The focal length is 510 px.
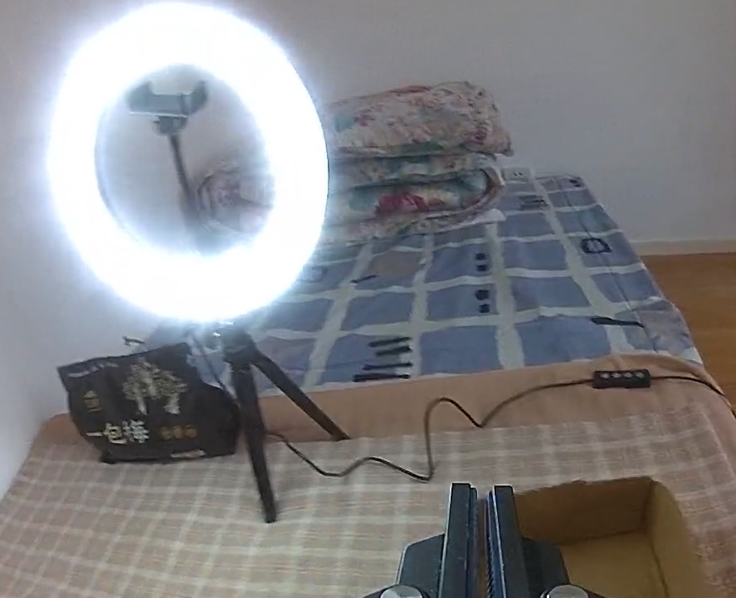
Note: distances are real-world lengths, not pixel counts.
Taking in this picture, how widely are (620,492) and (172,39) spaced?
48.5 centimetres

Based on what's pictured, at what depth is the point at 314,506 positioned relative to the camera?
0.484 meters

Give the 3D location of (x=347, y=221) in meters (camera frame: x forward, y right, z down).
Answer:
(1.208, -0.052, -0.183)

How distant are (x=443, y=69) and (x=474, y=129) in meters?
0.554

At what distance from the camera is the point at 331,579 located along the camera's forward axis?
0.398m

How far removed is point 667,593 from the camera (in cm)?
28.6

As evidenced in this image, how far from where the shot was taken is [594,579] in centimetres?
32.2

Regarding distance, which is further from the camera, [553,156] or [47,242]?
[553,156]

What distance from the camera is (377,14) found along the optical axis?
1402 mm

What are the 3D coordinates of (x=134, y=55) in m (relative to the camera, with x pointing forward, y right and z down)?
(0.332, -0.187, -0.188)

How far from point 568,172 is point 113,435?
4.775 feet

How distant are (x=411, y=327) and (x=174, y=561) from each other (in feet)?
1.636

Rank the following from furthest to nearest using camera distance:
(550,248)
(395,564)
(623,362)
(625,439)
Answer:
(550,248), (623,362), (625,439), (395,564)

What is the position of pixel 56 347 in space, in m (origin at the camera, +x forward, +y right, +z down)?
(0.789, -0.563, 0.064)

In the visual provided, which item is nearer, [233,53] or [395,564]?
[233,53]

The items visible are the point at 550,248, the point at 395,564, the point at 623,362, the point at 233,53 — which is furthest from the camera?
the point at 550,248

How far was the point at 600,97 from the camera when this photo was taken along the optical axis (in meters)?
1.381

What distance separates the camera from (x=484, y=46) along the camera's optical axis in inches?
54.66

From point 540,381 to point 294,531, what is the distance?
1.082 feet

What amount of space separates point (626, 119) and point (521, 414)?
1.274 metres

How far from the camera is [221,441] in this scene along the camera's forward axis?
0.583 meters

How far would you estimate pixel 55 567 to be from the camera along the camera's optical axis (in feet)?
1.513

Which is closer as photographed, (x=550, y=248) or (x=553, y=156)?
(x=550, y=248)
